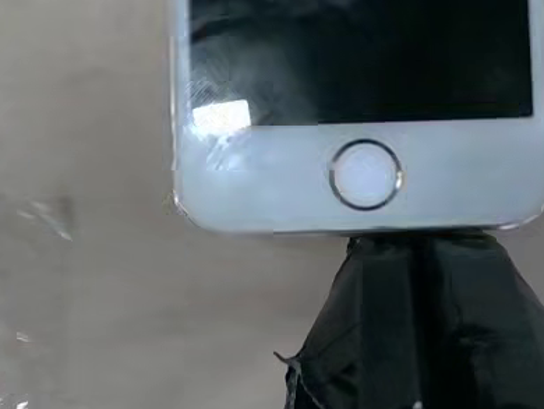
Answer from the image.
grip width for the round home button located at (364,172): 1.0 centimetres
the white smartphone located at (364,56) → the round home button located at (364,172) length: 1.7 centimetres
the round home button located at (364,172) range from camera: 8.1 centimetres
